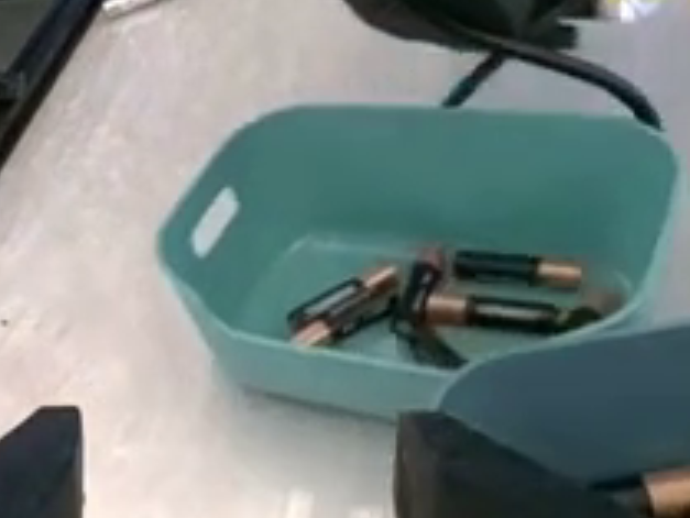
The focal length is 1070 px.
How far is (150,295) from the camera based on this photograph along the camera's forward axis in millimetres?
437

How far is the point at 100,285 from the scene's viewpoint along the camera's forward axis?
0.45 metres

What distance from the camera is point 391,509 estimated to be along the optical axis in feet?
1.12

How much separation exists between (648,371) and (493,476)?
247mm

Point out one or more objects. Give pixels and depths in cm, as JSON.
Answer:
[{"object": "batteries", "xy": [437, 295], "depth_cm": 39.6}]

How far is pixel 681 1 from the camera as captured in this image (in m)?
0.54

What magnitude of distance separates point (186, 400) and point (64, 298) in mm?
90

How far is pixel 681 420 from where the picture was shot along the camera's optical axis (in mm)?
333

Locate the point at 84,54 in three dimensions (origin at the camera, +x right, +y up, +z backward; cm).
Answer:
(-15.2, 12.0, -61.0)

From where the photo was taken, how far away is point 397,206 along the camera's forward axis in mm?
431

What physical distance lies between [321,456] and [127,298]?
122 millimetres

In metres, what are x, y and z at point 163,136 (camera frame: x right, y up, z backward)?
(-0.091, 0.061, -0.528)

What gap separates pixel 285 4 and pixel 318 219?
0.693ft

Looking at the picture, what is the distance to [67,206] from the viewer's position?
1.626ft

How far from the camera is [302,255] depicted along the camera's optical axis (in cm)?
43.9

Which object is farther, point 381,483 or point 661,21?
point 661,21

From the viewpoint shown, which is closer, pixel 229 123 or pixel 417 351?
pixel 417 351

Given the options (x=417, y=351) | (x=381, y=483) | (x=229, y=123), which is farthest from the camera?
(x=229, y=123)
